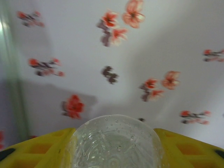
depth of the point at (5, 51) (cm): 41.0
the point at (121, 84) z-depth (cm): 47.4
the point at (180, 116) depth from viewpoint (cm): 52.6
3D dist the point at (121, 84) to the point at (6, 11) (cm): 39.7
